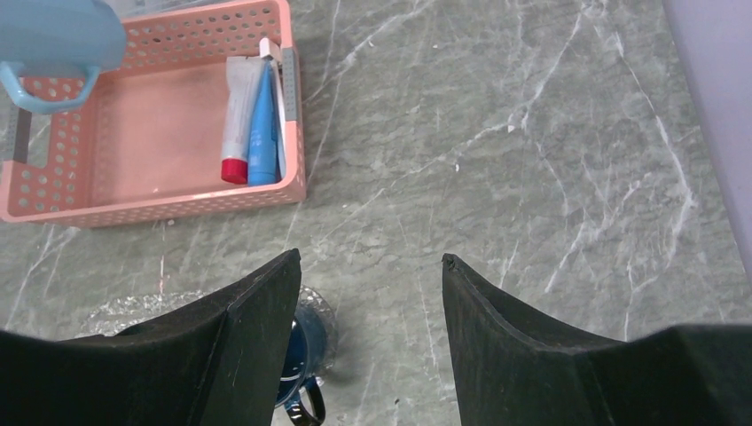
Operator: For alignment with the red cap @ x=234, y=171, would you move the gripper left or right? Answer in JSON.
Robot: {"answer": "left"}
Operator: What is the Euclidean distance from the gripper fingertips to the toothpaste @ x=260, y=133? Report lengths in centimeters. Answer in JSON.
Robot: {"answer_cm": 31.1}
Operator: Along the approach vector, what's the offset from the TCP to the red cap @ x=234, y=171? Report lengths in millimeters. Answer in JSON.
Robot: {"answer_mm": 214}
